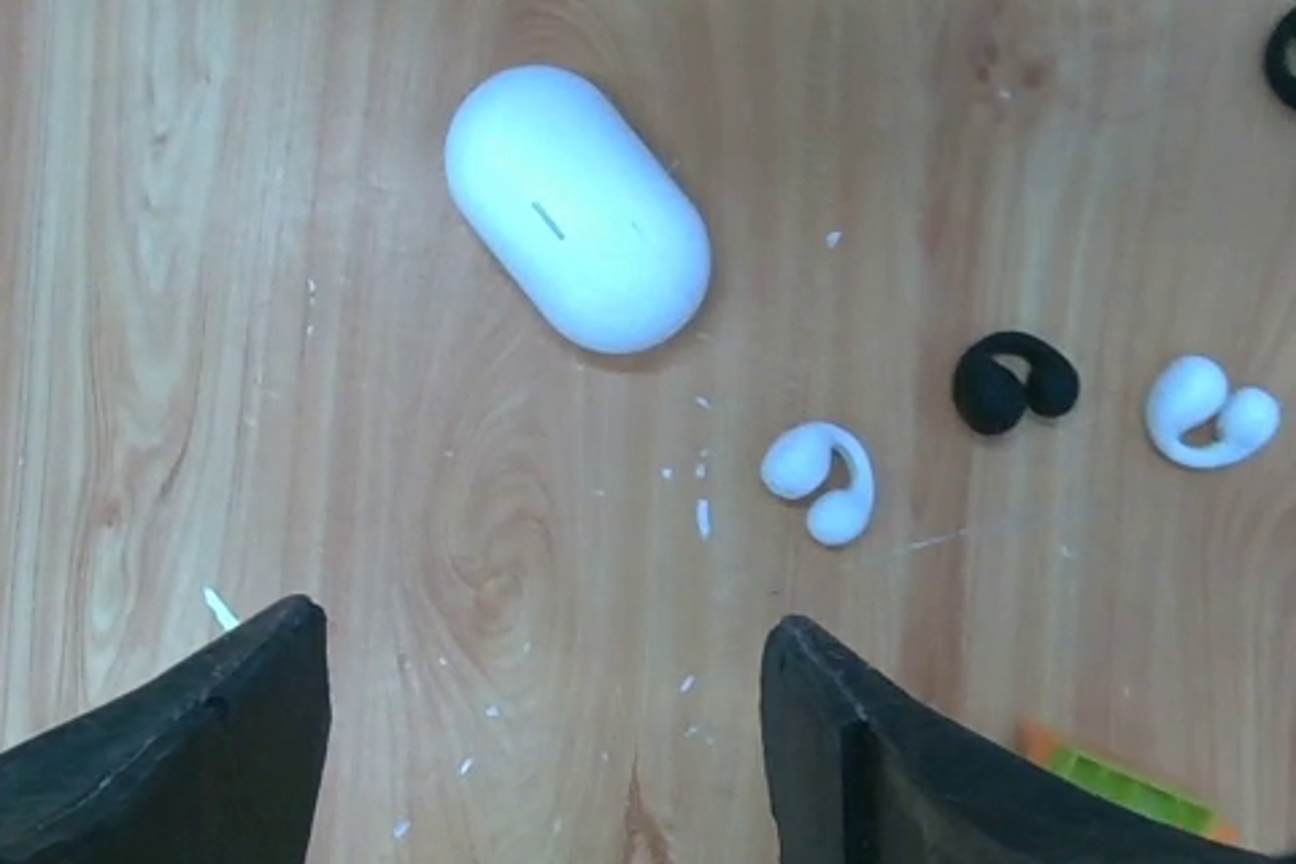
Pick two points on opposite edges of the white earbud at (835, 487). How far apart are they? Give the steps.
Physical size ≈ 2.7 cm
Edges: (785, 432), (866, 522)
Size in the image = sqrt((866 - 785)^2 + (522 - 432)^2) = 121 px
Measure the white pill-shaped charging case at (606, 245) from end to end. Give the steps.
Physical size ≈ 6.6 cm
Edges: (480, 88), (676, 332)
Size in the image = sqrt((676 - 480)^2 + (332 - 88)^2) = 313 px
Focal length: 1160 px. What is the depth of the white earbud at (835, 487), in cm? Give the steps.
Depth = focal length * physical size / size in the image = 1160 * 2.7 / 121 = 25.9 cm
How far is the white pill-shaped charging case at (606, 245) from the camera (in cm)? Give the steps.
Depth = focal length * physical size / size in the image = 1160 * 6.6 / 313 = 24.5 cm
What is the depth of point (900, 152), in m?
0.26
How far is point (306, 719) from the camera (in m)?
0.13
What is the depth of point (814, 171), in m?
0.26
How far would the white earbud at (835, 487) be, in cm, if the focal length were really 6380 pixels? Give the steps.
Depth = focal length * physical size / size in the image = 6380 * 2.7 / 121 = 142.4 cm
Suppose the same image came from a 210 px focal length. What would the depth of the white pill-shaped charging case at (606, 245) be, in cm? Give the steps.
Depth = focal length * physical size / size in the image = 210 * 6.6 / 313 = 4.4 cm
